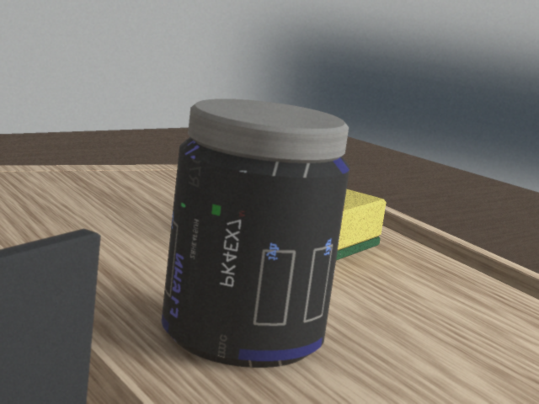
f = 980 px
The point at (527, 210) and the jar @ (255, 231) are 493.6 cm apart.
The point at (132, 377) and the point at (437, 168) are 567.4 cm apart.
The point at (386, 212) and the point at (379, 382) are 40.3 cm apart.
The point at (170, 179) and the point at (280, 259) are 35.6 cm apart.
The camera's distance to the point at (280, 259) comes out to 42.1 cm.
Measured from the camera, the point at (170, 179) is 76.5 cm away.
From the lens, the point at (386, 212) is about 83.3 cm away.
